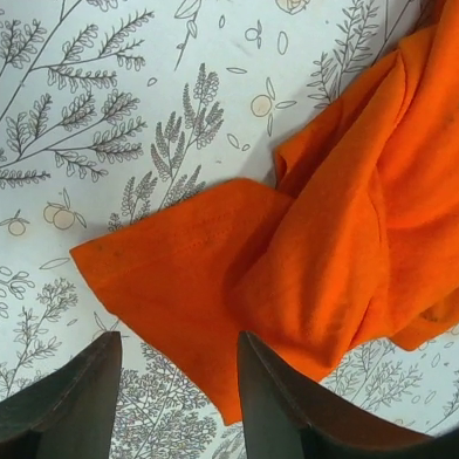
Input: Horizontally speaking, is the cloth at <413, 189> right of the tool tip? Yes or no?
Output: Yes
